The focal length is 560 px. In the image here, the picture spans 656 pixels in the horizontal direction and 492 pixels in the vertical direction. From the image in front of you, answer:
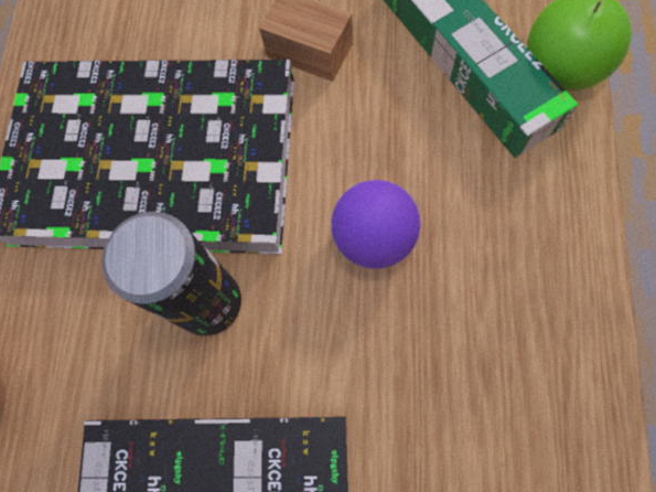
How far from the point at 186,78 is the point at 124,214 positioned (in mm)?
125

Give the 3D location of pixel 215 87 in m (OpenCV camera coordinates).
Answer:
(-0.092, -0.129, 0.451)

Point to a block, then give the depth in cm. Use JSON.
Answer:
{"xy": [308, 34], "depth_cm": 45.1}

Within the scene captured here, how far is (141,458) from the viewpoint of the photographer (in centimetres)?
38.8

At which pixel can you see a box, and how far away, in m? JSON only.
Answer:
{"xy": [474, 47], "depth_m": 0.438}

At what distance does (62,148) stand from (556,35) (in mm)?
390

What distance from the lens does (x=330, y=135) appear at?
0.47 meters

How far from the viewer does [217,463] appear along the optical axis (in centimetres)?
38.4

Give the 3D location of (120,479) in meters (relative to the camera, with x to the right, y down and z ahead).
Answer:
(-0.145, 0.163, 0.385)

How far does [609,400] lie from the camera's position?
1.289ft

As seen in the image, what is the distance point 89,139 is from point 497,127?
32.6 cm

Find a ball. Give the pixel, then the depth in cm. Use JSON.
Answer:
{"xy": [375, 224], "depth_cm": 37.5}

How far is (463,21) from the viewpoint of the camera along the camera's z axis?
0.45 m

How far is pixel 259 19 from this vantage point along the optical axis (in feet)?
1.66

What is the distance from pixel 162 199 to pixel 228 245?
6.2cm

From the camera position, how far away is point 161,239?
0.30 metres

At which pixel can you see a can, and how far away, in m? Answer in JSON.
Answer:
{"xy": [170, 274], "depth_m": 0.298}

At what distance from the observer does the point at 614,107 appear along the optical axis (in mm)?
1387
